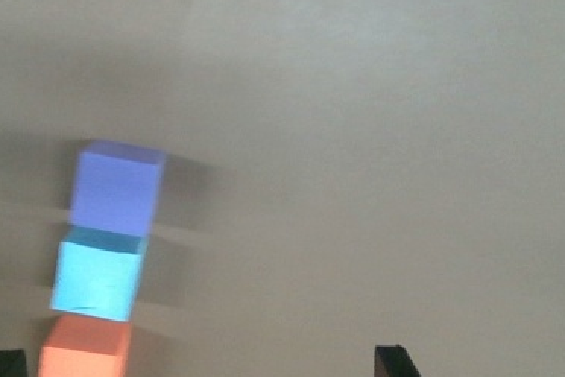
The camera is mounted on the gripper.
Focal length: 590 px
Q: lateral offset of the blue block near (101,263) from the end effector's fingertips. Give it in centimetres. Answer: 10 centimetres left
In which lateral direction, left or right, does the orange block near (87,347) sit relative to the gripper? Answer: left
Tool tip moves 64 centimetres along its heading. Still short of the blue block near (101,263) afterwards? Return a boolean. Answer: false
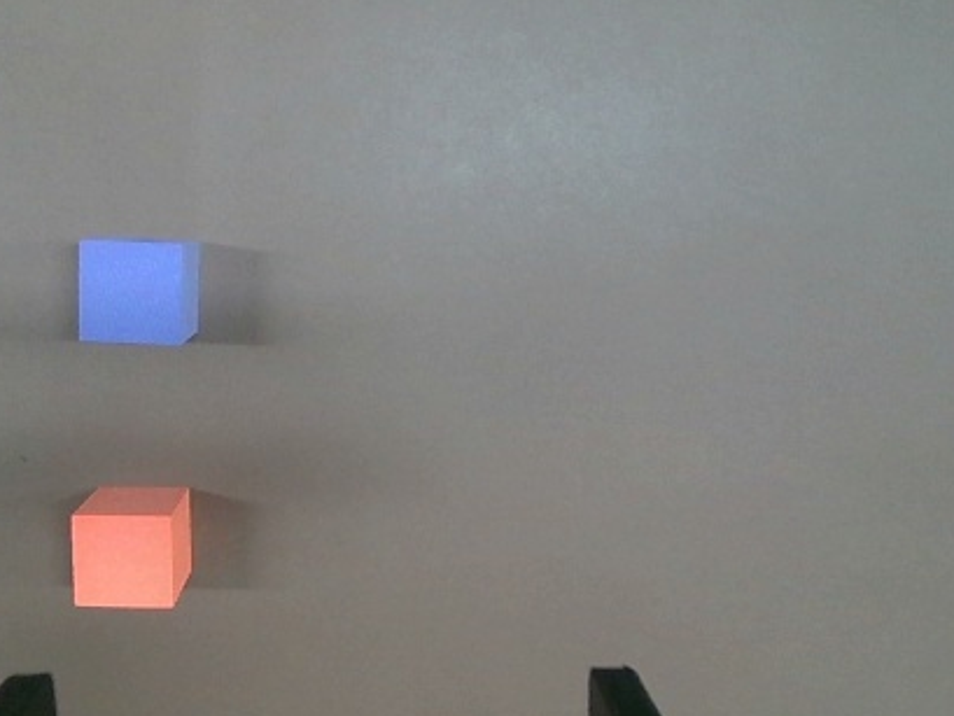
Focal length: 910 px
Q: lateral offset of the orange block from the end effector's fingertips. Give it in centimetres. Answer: 14 centimetres left
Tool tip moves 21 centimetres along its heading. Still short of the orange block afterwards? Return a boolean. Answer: true
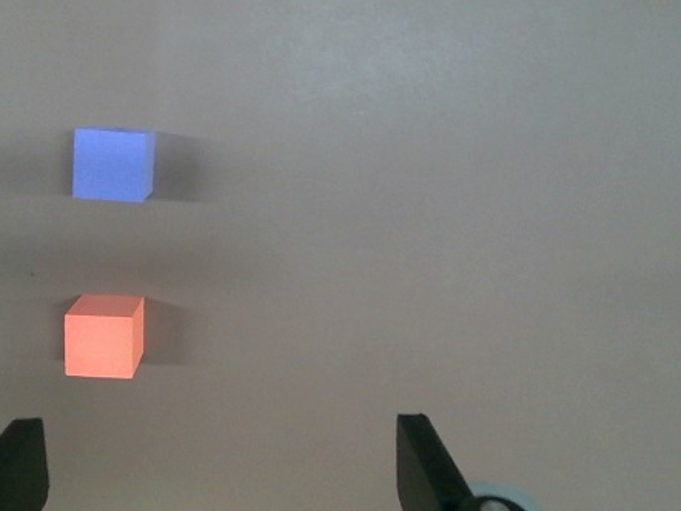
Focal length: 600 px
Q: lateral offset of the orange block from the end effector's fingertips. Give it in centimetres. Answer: 13 centimetres left
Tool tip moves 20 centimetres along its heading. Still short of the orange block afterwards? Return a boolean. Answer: true
